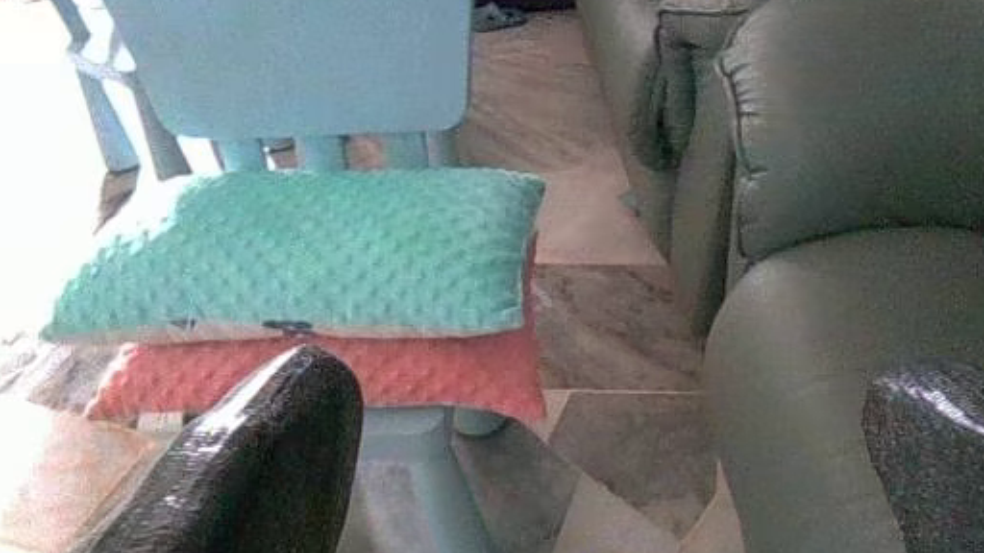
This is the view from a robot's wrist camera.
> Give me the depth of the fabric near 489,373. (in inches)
Looks like 30.5in.
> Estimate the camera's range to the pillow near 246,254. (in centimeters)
It's 74.5cm away.
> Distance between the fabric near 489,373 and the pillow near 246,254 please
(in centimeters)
About 25.7cm.
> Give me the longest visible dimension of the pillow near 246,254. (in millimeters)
432mm end to end.
